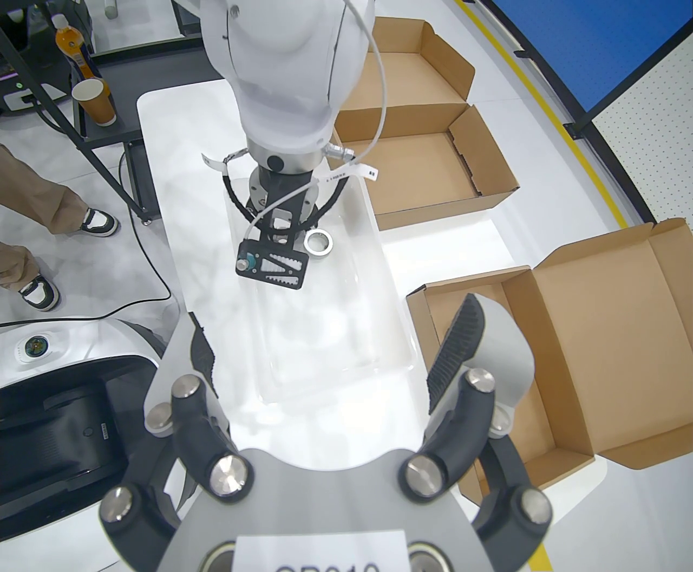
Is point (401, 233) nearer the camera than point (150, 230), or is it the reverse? Point (401, 233)
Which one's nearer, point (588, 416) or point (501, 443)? Point (501, 443)
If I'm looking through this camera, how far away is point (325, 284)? About 430 mm
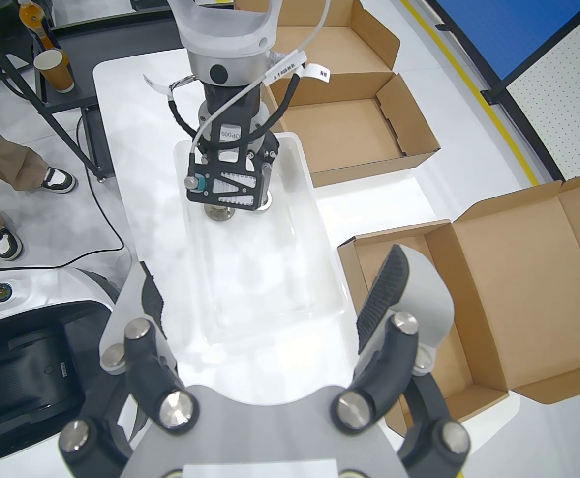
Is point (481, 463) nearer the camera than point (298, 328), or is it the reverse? Point (298, 328)
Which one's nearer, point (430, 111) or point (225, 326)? Point (225, 326)
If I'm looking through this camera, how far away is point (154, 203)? About 395 mm
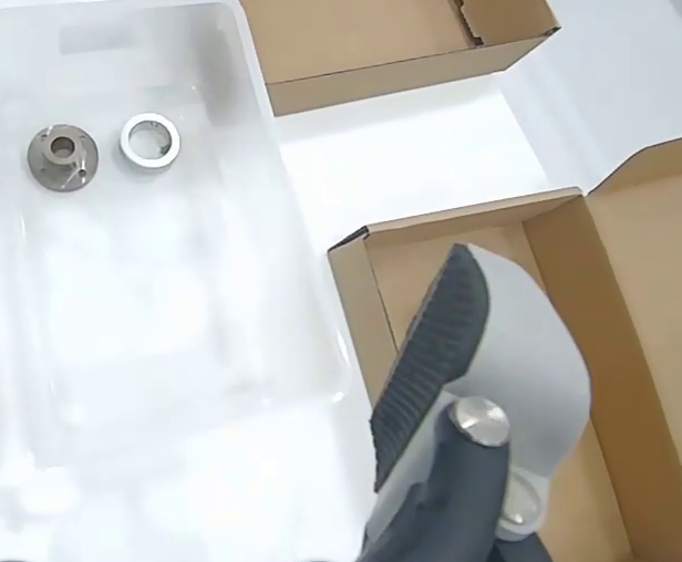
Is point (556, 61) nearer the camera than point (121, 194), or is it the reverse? Point (121, 194)
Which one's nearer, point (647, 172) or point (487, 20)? Point (647, 172)
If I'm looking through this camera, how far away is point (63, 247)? About 369 mm
